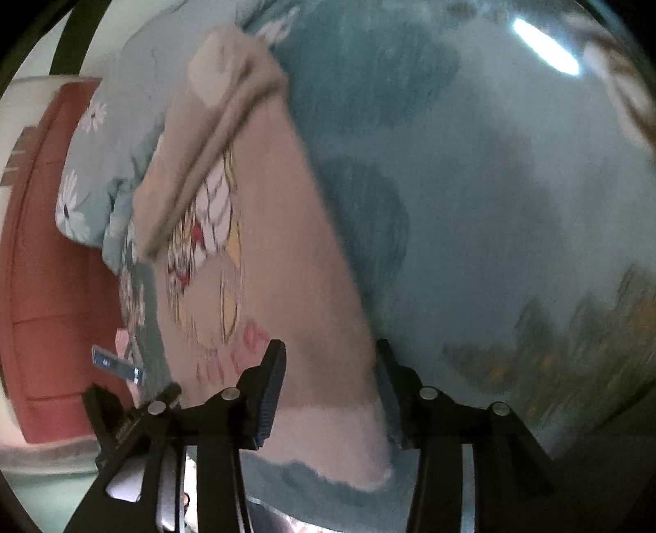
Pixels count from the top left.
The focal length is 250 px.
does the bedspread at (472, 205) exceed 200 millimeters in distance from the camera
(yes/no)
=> No
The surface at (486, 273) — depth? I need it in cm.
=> About 8.9 centimeters from the camera.
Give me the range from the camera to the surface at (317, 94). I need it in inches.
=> I'd estimate 5.5 inches.
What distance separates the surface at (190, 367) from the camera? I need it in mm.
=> The surface at (190, 367) sits about 266 millimeters away.
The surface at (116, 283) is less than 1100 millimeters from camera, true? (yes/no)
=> Yes
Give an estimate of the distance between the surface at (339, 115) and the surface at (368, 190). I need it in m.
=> It comes to 0.058 meters.
